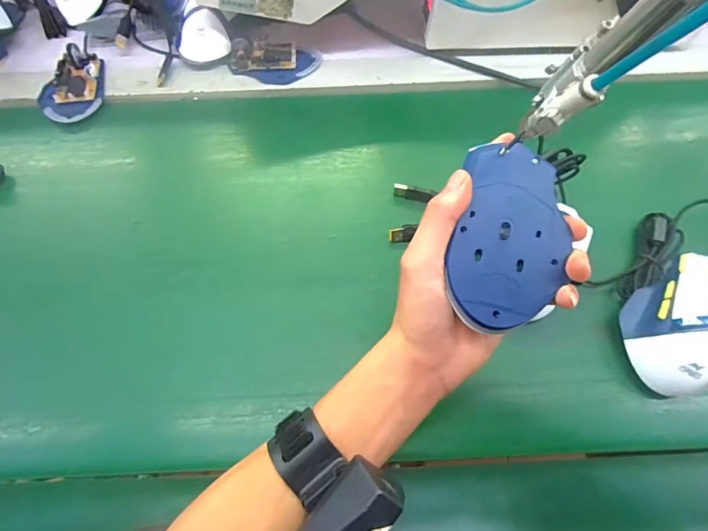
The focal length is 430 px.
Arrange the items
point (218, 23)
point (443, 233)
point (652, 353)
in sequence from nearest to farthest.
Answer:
point (443, 233)
point (652, 353)
point (218, 23)

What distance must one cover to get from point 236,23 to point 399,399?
0.505 meters

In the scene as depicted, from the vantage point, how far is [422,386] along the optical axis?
26.8 centimetres

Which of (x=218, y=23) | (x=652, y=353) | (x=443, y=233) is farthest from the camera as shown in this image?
(x=218, y=23)

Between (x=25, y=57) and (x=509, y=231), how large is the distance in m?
0.671

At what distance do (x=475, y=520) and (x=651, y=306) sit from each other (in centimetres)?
22.1

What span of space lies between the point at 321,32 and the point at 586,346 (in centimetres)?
48.7

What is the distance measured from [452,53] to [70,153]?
476 millimetres

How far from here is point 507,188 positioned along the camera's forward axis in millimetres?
271

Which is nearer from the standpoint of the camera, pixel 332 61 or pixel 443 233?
pixel 443 233

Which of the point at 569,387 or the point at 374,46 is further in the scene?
the point at 374,46

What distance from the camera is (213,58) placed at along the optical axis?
1.742ft

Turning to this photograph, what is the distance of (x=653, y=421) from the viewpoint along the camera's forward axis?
35.6 cm

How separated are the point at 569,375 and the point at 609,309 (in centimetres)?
7.7

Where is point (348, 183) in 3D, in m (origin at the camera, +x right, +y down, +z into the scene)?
(-0.006, -0.087, 0.451)

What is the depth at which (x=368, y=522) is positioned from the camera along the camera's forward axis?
215 millimetres

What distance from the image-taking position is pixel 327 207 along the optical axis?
0.438 meters

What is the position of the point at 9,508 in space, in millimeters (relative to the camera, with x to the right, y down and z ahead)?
(-258, 182, 300)

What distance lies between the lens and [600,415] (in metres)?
0.357

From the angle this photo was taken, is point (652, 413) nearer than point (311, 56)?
Yes

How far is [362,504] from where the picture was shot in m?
0.215

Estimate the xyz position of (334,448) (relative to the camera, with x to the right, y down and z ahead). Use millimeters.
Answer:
(-13, 111, 256)

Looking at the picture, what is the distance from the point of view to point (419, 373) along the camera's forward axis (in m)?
0.266
